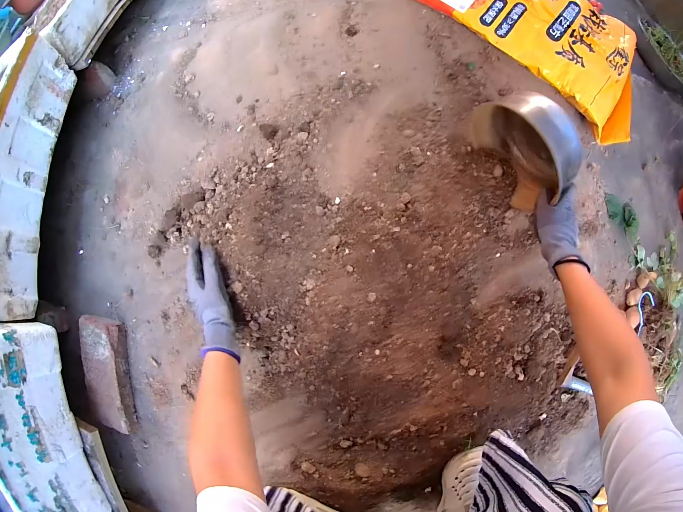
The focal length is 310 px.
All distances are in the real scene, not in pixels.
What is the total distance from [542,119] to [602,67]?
37.0 cm

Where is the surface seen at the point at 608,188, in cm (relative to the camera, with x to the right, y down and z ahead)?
(61.2, -15.3, 50.7)

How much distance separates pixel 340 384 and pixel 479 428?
0.792 ft

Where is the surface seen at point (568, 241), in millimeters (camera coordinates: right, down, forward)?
(320, -18, 356)

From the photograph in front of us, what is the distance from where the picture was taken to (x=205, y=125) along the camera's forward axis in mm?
536

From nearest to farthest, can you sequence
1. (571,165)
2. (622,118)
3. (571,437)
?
(571,165) → (622,118) → (571,437)

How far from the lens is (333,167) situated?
543 millimetres

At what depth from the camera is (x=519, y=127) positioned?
468 mm

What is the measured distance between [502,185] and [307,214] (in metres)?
0.341

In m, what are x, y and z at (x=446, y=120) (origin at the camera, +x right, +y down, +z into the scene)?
(0.192, -0.257, 0.522)

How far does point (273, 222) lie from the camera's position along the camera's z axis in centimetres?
46.7

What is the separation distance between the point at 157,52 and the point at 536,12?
92.3 centimetres

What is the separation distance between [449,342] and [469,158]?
312 mm

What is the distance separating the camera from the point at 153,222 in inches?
20.77

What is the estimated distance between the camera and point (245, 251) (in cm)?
43.3

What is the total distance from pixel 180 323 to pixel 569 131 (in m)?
0.722

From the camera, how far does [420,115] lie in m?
0.518

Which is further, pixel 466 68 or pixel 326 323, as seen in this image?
pixel 466 68

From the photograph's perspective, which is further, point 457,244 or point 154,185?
point 154,185

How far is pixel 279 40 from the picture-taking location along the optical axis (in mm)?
549

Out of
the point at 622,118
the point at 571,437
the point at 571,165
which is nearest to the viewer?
the point at 571,165

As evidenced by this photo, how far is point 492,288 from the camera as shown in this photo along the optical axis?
499 mm

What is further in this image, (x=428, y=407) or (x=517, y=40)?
(x=517, y=40)
